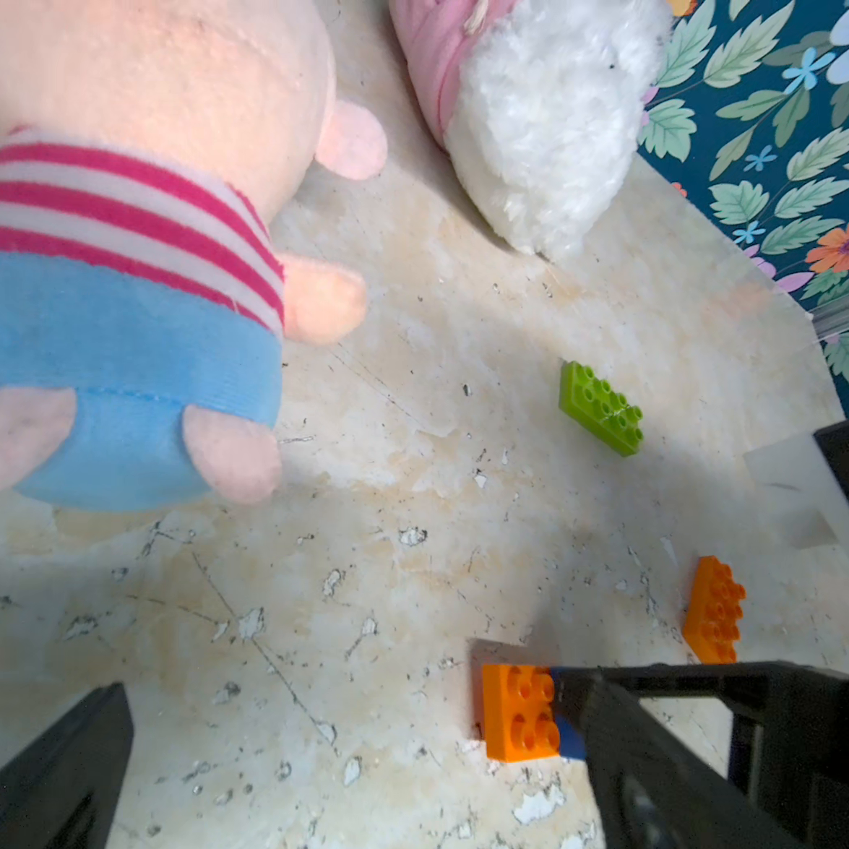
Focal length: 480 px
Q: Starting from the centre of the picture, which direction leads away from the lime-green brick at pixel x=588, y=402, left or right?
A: left
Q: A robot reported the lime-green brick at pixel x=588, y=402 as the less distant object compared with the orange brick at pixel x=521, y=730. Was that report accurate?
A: no
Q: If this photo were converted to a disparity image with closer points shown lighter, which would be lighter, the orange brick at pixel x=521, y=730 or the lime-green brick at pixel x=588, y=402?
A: the orange brick
